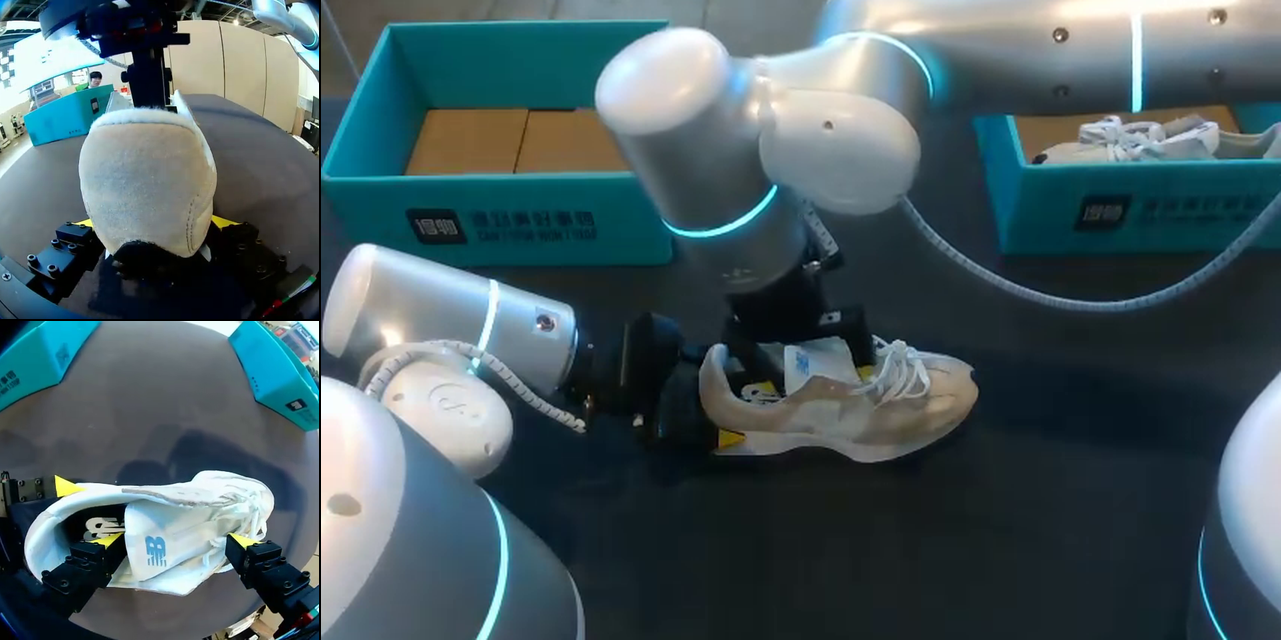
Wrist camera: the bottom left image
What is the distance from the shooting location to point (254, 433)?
0.221 m

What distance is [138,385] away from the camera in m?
0.183

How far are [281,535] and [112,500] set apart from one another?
392 mm

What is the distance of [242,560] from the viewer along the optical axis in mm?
70

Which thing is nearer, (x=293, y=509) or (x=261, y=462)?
(x=261, y=462)

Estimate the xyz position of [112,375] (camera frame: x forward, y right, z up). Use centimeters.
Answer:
(17.5, -8.4, 17.2)

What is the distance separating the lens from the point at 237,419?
21.4 centimetres

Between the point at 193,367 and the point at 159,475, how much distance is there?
225 millimetres

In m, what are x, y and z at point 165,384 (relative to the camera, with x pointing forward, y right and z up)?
(0.191, 0.005, 0.156)

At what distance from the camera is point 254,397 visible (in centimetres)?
23.0

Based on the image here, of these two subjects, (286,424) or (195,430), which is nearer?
(195,430)

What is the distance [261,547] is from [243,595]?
12.53 inches

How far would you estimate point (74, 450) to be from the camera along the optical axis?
164mm

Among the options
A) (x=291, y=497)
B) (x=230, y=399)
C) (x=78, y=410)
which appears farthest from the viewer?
(x=291, y=497)

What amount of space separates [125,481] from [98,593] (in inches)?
7.56

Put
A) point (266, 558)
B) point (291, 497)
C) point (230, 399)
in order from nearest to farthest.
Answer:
point (266, 558), point (230, 399), point (291, 497)

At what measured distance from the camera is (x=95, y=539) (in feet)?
0.407

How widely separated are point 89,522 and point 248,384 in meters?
0.408

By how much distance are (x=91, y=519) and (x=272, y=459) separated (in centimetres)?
34.3

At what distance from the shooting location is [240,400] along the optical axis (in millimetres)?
220

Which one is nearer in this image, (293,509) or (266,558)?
(266,558)

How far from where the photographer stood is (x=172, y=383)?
0.634 feet

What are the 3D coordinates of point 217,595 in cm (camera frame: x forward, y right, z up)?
(19.6, 11.1, -23.9)
